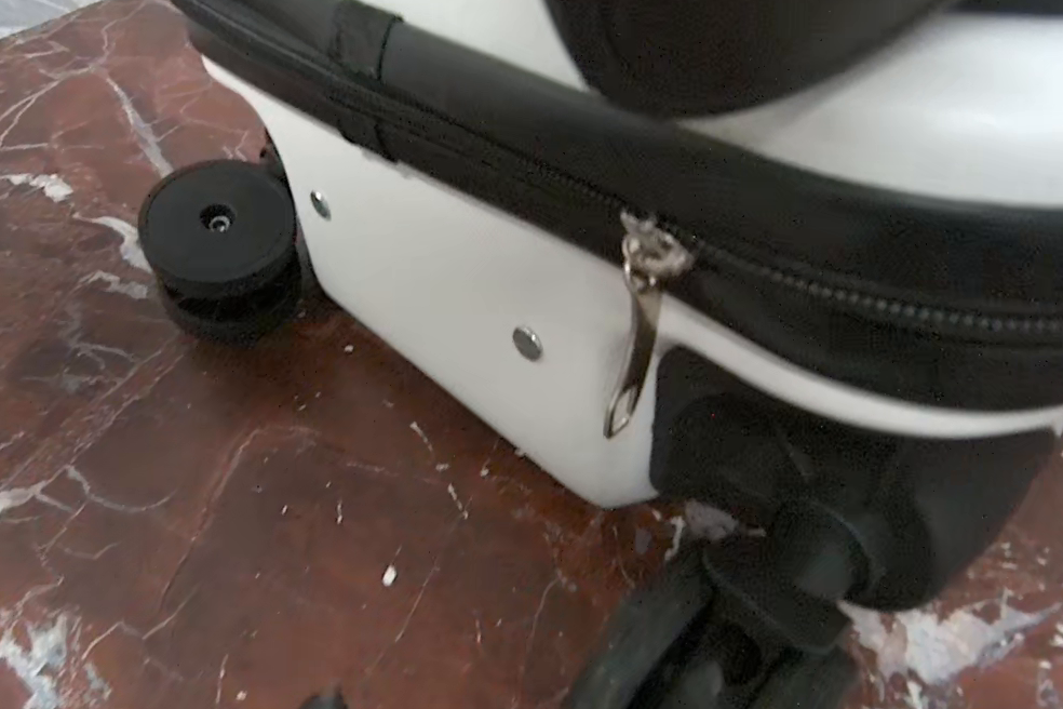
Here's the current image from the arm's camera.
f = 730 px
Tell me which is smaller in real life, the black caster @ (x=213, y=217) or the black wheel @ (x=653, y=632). the black wheel
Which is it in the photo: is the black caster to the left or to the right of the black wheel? left
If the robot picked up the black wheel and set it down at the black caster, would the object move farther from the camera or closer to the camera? farther
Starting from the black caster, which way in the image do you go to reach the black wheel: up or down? down
